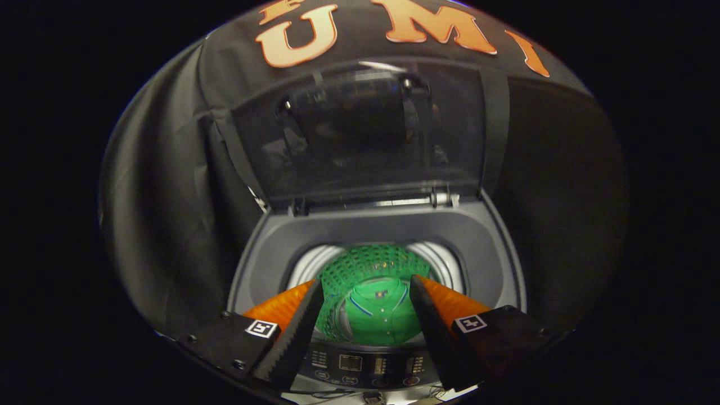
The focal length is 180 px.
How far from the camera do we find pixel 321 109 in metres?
0.196

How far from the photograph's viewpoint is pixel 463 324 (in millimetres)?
63

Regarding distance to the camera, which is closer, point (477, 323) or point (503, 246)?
point (477, 323)

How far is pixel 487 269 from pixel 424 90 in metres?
0.272

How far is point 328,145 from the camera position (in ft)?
0.767

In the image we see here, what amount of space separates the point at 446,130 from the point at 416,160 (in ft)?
0.209

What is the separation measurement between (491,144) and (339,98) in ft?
0.716

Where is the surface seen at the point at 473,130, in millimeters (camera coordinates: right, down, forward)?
(144, -121, 192)

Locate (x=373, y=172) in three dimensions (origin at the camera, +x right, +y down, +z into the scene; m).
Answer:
(0.012, -0.061, 0.257)

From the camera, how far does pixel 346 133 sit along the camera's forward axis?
0.219m

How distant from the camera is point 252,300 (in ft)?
0.631

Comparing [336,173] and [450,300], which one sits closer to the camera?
[450,300]

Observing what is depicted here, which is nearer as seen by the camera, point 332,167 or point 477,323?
point 477,323

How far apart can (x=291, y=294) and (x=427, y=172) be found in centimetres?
23.5

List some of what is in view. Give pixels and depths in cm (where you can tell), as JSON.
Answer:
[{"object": "grey top-loading washing machine", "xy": [490, 248], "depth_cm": 19.8}, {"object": "drum", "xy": [439, 261], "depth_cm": 28.1}, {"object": "green collared shirt", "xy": [376, 315]}]

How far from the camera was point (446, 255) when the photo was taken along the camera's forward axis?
27.8cm

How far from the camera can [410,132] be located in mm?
210

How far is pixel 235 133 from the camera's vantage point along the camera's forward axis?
0.223 m
